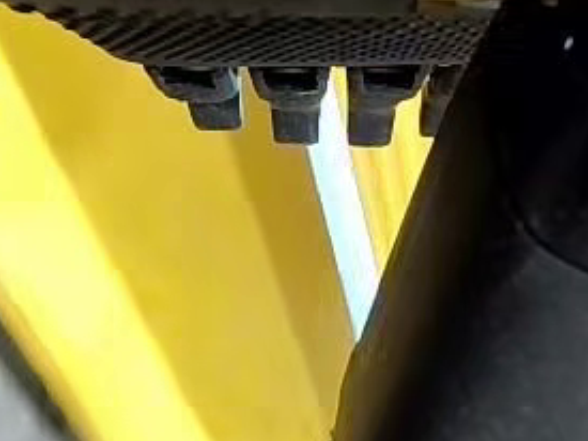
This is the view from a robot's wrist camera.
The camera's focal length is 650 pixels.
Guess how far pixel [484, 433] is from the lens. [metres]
around 0.064 metres
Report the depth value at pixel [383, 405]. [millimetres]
around 68 millimetres
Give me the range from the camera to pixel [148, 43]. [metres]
around 0.090 metres
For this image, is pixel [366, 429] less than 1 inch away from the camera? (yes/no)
no
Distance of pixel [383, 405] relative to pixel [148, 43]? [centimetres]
around 5.7 centimetres
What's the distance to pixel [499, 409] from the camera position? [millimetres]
around 62 millimetres
